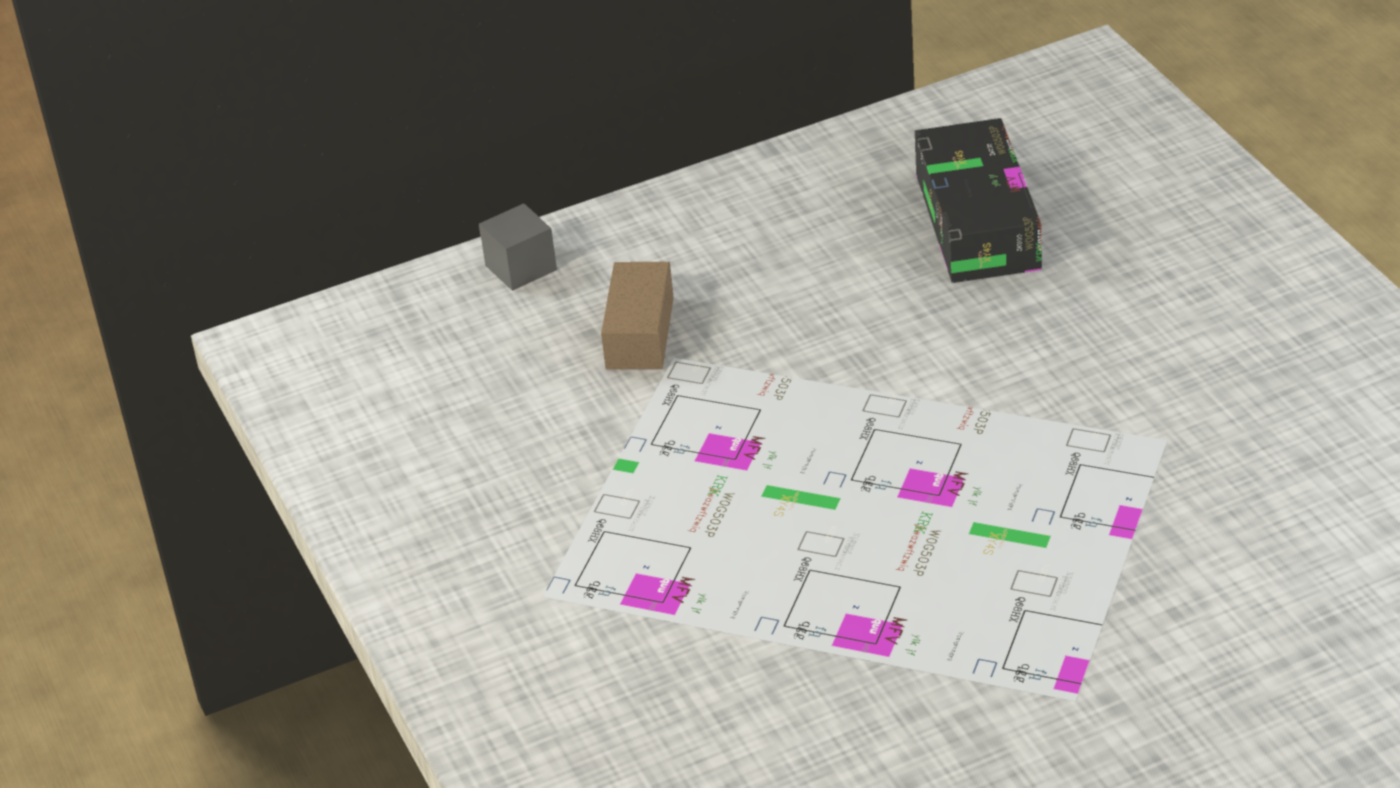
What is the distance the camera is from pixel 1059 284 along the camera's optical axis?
180.8 centimetres

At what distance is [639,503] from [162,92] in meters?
0.598

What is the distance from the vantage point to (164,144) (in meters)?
2.120

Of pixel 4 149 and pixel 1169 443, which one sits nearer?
pixel 1169 443

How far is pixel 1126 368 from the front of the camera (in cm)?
174.3

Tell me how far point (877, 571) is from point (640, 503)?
0.479ft

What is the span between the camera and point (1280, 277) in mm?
1796

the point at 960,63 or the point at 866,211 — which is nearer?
the point at 866,211

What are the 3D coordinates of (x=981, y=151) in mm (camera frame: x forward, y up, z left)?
(1855, 150, -174)

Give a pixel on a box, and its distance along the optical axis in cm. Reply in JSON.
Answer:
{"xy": [637, 315], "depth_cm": 177.0}

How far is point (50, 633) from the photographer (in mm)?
2539

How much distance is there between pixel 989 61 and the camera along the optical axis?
3081 mm

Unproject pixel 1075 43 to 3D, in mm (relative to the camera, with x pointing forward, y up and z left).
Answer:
(2002, 234, -250)

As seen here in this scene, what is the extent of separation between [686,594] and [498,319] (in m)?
0.275

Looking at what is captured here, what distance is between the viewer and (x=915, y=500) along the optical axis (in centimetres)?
167.1

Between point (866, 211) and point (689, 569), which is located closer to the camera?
point (689, 569)

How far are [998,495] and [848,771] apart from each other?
0.721ft

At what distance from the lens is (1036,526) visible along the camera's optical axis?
164.7 centimetres
